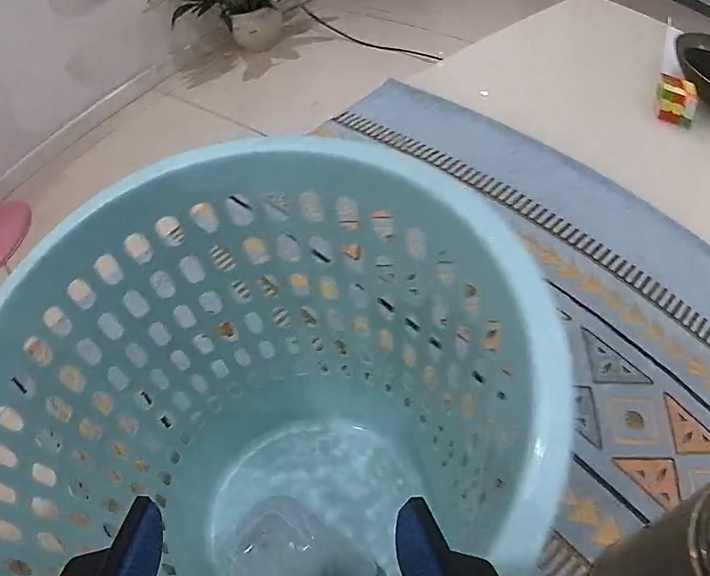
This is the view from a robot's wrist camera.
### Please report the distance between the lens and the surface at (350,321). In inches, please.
About 12.7in.

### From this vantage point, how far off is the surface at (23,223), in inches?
It's about 53.7in away.

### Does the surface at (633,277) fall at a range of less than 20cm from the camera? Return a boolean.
false

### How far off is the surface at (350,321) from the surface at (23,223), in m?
It's about 1.466m.

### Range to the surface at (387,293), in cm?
Close to 28.2cm.

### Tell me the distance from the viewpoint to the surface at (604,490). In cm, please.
35.8cm.

